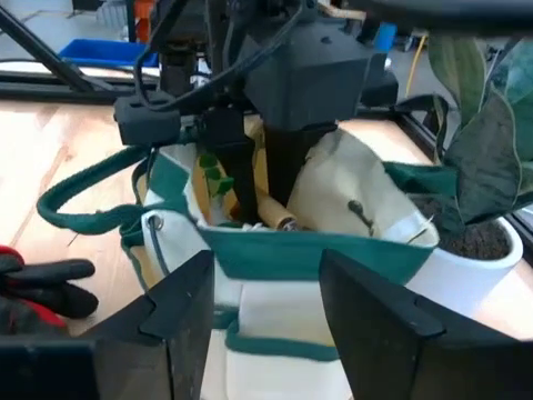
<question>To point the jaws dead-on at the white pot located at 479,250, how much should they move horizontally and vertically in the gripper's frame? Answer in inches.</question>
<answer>Go 6.8 in to the right and 2.8 in down.</answer>
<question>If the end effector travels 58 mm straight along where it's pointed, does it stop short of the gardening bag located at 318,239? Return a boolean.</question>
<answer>false</answer>
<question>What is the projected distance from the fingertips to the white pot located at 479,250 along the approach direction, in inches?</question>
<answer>The white pot located at 479,250 is 5.5 in ahead.</answer>
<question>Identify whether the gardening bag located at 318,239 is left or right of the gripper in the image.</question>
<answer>Right, I think.</answer>
